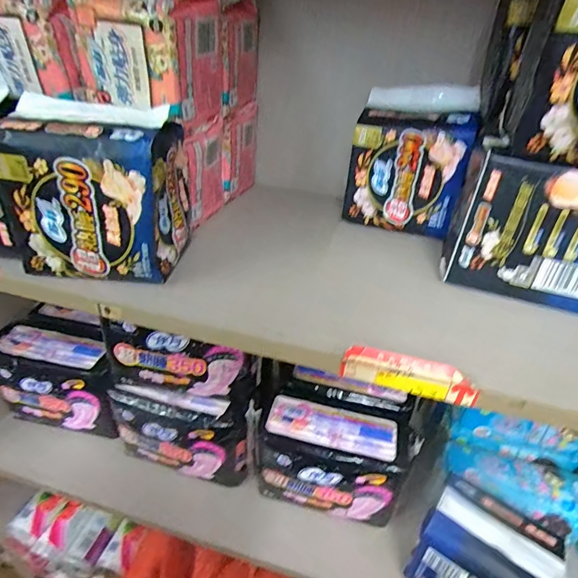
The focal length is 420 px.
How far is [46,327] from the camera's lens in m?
0.579

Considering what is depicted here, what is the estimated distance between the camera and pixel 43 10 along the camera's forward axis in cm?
31.5

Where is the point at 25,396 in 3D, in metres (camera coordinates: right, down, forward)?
(-0.339, 0.138, 0.534)

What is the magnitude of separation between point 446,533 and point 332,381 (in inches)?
7.59

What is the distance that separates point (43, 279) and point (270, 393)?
0.276 meters

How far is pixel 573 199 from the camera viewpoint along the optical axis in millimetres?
302

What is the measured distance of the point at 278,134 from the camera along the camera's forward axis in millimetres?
503

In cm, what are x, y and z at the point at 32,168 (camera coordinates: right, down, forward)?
(-17.0, -8.0, 27.5)

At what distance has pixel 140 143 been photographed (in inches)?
10.88

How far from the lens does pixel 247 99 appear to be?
0.463 metres

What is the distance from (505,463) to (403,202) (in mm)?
324

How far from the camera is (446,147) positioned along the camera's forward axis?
0.388 m

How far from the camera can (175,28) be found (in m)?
0.309

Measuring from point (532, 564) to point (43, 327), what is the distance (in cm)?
62.4

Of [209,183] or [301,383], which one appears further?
[301,383]

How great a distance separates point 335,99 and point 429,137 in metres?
0.160

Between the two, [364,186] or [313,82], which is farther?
[313,82]

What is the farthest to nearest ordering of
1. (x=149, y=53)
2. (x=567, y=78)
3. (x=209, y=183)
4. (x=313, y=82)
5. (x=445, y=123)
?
(x=313, y=82)
(x=209, y=183)
(x=445, y=123)
(x=149, y=53)
(x=567, y=78)

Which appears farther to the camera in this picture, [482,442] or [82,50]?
[482,442]

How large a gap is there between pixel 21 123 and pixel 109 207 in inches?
2.89

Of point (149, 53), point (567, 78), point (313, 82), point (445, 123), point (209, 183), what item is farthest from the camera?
point (313, 82)

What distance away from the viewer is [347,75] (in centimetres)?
48.7

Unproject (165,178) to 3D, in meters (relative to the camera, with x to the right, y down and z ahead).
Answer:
(-0.094, -0.084, 0.314)
